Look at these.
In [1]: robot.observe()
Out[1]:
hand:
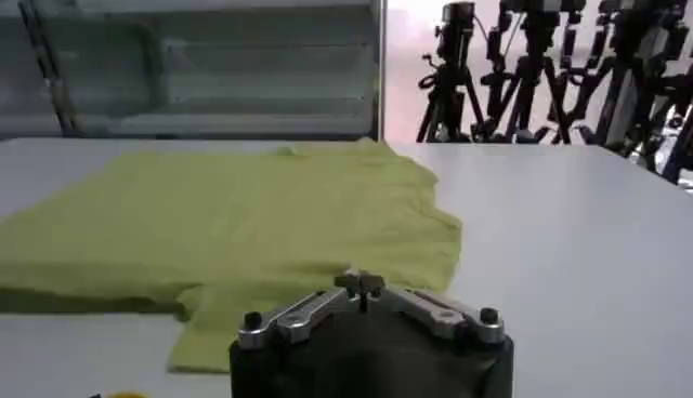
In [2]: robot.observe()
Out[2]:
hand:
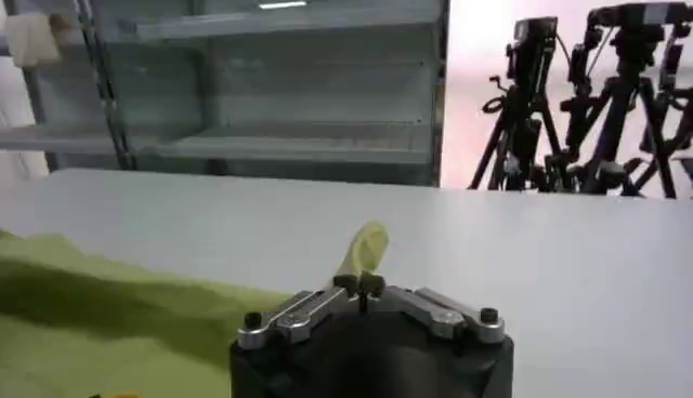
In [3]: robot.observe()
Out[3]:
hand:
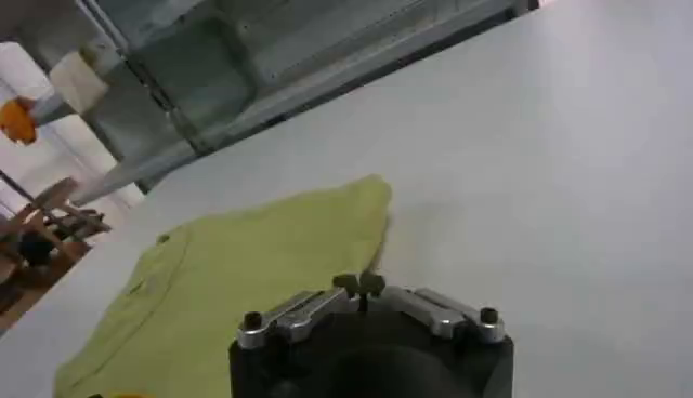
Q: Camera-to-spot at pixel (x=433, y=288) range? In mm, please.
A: 201mm
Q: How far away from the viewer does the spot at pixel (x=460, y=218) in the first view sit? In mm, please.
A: 406mm
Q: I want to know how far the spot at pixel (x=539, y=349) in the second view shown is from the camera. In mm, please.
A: 264mm
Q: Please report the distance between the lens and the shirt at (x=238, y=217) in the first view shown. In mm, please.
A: 415mm
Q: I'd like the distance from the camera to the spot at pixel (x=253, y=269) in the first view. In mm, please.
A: 326mm
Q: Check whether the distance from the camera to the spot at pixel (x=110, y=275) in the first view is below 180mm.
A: No
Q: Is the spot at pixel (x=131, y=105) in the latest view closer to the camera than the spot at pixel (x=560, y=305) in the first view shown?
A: No
